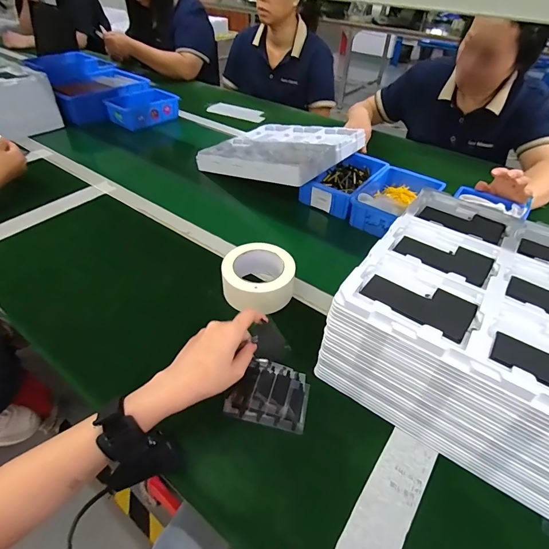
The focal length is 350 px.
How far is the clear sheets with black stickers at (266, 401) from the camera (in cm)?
43.0
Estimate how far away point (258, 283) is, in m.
0.51
